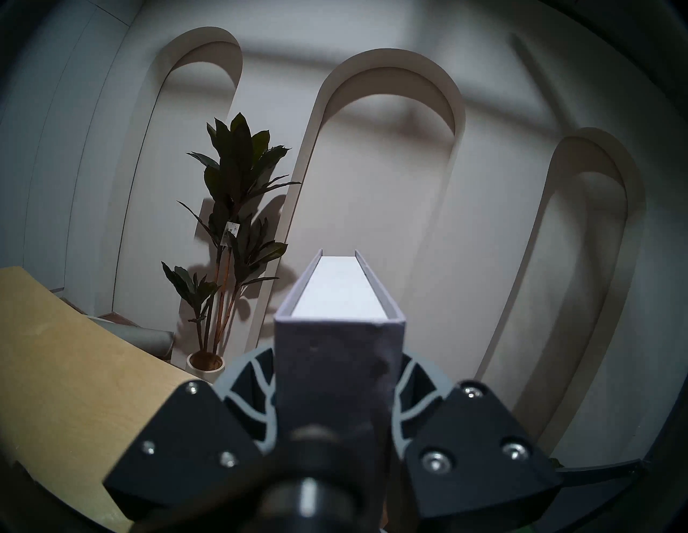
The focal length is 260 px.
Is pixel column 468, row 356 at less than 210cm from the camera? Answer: yes
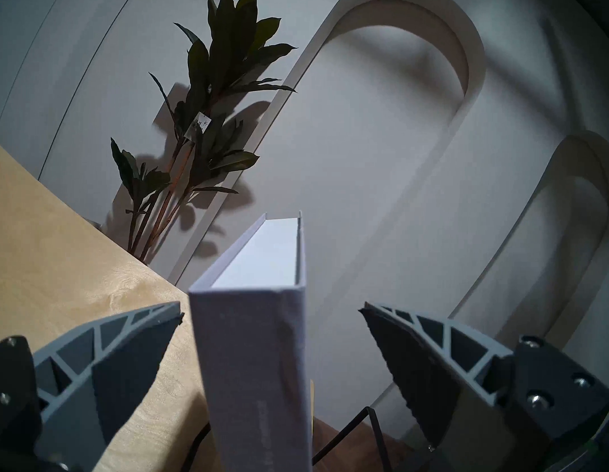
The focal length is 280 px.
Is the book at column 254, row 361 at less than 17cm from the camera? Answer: yes
